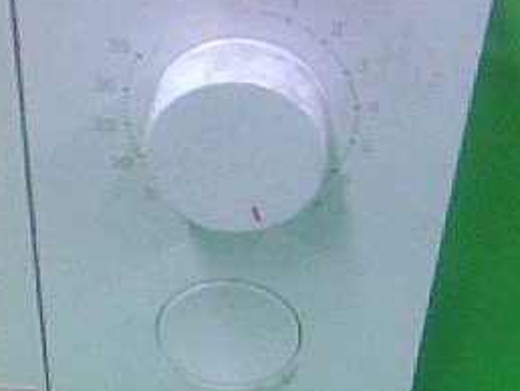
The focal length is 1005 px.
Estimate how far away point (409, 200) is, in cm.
22.1
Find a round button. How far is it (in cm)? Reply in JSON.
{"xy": [226, 331], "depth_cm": 24.3}
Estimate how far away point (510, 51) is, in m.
0.480
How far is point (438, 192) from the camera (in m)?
0.219
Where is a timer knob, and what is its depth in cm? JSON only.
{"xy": [240, 133], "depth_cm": 19.3}
